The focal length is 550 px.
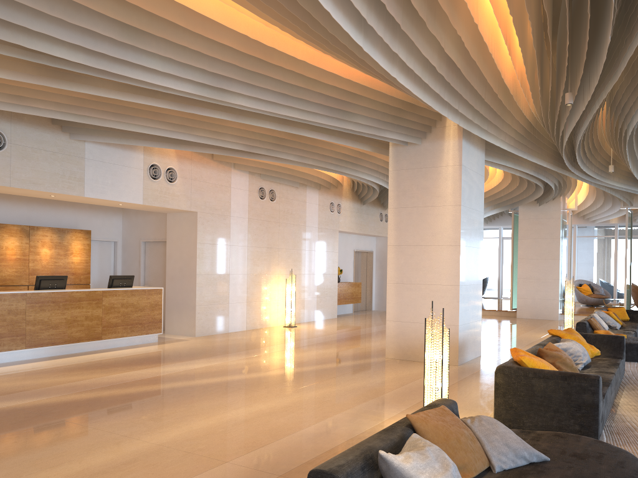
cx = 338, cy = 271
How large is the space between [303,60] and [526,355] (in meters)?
4.28

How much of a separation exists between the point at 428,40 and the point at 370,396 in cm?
395

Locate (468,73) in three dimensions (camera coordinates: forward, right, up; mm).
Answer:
(6568, 1554, 2346)

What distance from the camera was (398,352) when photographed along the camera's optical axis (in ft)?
29.8

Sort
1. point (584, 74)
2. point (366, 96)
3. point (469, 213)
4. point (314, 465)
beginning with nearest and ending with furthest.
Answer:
point (314, 465) < point (584, 74) < point (366, 96) < point (469, 213)

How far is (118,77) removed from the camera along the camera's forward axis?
6066mm

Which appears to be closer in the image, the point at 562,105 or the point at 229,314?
the point at 562,105

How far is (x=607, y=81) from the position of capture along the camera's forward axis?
20.1ft

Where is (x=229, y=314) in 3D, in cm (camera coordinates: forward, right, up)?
(1234, -242, -98)

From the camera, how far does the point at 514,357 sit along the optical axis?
5556 mm

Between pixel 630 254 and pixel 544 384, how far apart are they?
45.8ft

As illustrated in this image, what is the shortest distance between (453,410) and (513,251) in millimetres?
14993

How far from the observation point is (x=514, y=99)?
308 inches

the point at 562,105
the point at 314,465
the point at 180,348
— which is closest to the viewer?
the point at 314,465

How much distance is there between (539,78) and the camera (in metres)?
6.96

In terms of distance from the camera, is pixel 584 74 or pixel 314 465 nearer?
pixel 314 465

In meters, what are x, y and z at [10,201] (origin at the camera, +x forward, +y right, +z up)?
(10.71, -6.35, 1.34)

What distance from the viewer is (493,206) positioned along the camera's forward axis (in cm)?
1906

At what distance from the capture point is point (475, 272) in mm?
9294

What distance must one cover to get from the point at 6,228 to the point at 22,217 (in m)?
0.69

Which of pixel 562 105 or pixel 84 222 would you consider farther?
pixel 84 222

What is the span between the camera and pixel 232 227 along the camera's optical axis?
1237 cm

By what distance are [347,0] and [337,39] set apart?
0.75m
